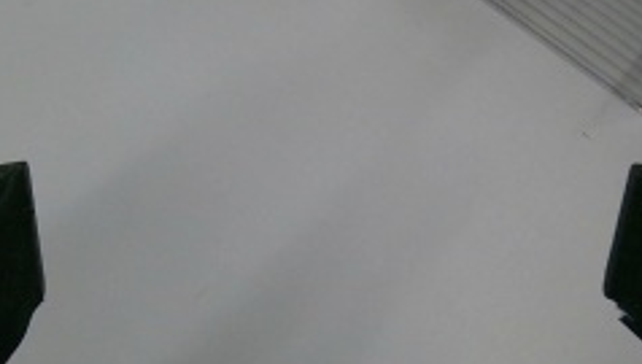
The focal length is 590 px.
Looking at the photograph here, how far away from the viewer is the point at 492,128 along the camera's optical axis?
0.948 feet

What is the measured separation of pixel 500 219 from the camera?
26.4 centimetres

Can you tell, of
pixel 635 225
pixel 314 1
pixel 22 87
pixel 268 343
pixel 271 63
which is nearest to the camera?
pixel 635 225

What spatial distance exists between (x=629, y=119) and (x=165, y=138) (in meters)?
0.24

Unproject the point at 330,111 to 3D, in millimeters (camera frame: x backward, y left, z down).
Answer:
(-272, -4, -32)

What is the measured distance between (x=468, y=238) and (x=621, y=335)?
0.241 ft

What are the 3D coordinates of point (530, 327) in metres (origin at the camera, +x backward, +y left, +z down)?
(-0.241, -0.084, 0.059)

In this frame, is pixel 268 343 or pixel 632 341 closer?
pixel 268 343

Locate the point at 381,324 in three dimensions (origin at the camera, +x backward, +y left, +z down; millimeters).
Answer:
(-227, -23, 55)

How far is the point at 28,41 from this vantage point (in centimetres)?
25.3

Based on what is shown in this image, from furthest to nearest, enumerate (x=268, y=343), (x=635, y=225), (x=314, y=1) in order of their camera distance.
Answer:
(x=314, y=1), (x=268, y=343), (x=635, y=225)

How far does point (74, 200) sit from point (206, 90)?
0.08 meters

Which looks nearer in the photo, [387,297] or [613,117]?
[387,297]

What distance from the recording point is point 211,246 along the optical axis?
0.23 meters

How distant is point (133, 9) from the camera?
275mm

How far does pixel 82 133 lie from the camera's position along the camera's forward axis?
9.35 inches

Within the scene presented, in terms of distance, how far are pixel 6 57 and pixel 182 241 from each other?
11.5 centimetres

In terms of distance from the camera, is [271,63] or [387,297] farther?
[271,63]

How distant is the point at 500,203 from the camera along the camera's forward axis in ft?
0.88

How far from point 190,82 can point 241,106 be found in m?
0.03

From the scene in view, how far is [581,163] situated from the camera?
0.29 meters

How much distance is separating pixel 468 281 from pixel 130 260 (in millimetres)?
135

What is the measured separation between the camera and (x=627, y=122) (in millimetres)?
311
